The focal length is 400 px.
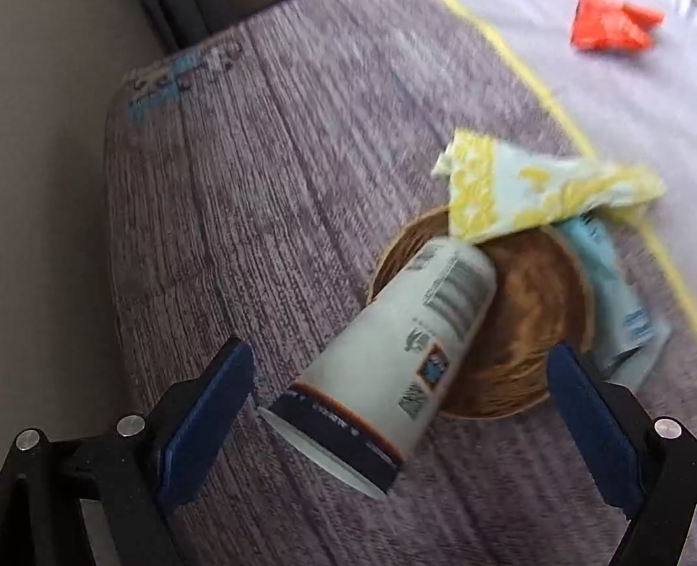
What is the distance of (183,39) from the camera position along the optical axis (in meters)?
0.813

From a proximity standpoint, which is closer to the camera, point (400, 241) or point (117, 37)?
point (400, 241)

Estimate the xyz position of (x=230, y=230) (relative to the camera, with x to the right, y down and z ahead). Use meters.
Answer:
(-0.076, -0.032, 0.247)

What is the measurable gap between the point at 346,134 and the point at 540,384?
19.2 cm

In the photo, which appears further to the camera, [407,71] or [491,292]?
[407,71]

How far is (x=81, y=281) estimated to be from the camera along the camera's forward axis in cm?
30.0

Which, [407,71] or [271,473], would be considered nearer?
[271,473]

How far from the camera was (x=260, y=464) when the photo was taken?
0.666 ft

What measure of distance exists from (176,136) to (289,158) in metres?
0.107

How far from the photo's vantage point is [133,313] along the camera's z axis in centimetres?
24.3

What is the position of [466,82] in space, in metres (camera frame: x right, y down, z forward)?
(0.081, -0.140, 0.248)

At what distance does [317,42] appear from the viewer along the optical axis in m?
0.283

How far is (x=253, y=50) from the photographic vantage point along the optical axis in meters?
0.298

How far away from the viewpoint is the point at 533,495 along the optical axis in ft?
0.564

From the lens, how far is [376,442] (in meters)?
0.126

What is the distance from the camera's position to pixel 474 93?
0.244 m

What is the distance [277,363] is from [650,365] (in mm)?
208

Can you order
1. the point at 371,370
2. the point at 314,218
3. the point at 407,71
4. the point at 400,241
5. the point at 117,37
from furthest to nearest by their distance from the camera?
the point at 117,37 > the point at 407,71 > the point at 314,218 > the point at 400,241 > the point at 371,370

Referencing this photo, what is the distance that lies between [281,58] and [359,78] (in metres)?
0.075

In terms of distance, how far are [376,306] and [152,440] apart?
0.106 meters

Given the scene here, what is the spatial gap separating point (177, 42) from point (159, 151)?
793 mm

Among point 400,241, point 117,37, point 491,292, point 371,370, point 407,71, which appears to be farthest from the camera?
point 117,37

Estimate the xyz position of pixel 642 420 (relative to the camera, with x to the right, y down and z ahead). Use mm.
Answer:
(62, 33, 67)
